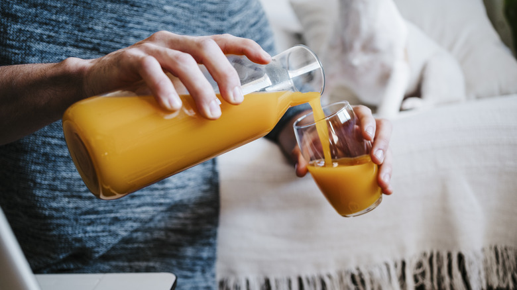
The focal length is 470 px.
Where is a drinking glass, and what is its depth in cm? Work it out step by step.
Pixel: (340, 159)
Opposite edges: (316, 110), (364, 212)
Apparent span = sqrt((364 - 316)^2 + (212 - 110)^2) = 113 px
Physical span ≈ 10.3 cm
Distance from the camera = focal length * physical span / apparent span = 470 * 10.3 / 113 = 42.8 cm
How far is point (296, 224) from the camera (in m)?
0.528
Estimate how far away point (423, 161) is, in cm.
50.7
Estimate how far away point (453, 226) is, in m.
0.510
